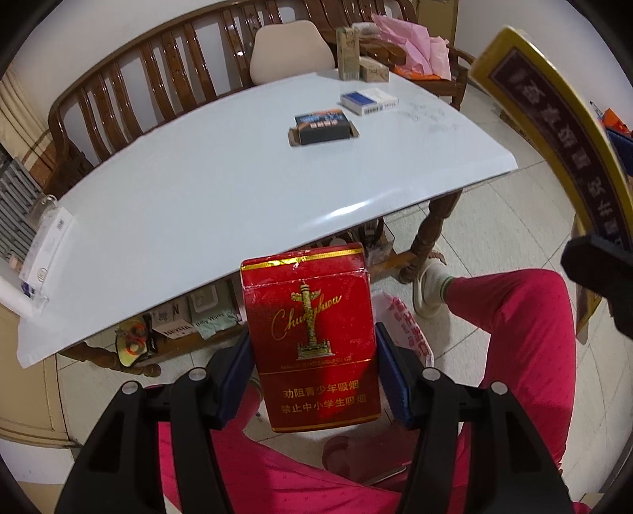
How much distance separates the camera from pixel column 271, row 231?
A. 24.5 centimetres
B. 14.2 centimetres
A.
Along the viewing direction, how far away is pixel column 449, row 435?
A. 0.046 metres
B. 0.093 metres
A.
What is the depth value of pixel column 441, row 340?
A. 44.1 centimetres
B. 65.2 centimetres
B.
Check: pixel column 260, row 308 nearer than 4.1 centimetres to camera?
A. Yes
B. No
B.
